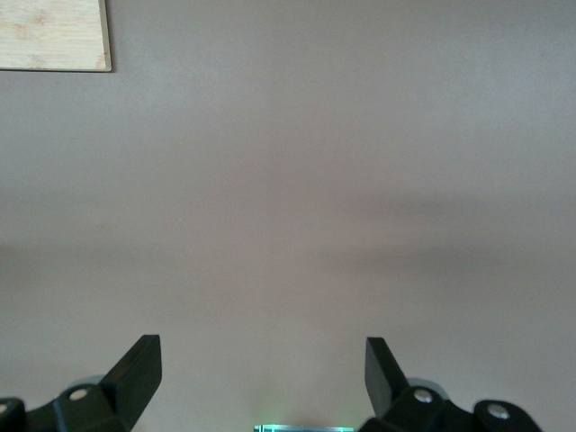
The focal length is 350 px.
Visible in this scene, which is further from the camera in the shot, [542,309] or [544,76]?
[542,309]

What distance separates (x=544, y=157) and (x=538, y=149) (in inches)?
0.60

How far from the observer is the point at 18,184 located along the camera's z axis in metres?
0.55

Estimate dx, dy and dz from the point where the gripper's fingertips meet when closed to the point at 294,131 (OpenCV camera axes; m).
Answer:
(0.017, -0.188, 0.360)

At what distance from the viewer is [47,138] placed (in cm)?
52.7

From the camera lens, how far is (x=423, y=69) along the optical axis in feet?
1.64

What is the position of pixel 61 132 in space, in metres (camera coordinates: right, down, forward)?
(-0.348, -0.129, 0.525)

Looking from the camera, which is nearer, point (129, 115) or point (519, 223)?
point (129, 115)

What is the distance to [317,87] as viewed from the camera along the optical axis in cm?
50.6

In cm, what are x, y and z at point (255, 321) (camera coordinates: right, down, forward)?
(-6.2, 18.3, 61.0)

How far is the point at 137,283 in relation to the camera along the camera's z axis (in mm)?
592

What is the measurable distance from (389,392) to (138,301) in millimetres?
578

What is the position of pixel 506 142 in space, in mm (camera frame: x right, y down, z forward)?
(328, -114, 525)

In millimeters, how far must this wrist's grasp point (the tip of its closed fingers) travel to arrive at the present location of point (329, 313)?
462

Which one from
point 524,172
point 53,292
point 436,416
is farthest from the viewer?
point 53,292

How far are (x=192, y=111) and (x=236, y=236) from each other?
20.4 centimetres

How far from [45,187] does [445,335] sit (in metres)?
0.72

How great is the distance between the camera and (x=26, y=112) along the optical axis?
517 millimetres

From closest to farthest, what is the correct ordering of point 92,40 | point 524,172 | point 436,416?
1. point 436,416
2. point 92,40
3. point 524,172

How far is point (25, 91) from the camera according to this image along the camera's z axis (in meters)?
0.51

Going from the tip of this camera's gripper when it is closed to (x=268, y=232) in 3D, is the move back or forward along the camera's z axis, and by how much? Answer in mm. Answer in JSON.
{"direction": "forward", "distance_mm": 402}

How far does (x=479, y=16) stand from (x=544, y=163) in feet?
0.79

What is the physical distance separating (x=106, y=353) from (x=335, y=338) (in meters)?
0.42

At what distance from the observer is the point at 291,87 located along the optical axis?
50.6cm

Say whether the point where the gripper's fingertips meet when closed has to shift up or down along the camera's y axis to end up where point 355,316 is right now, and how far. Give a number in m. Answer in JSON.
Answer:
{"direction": "down", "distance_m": 0.113}

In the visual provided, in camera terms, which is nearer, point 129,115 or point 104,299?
point 129,115

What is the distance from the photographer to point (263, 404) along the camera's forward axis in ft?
2.16
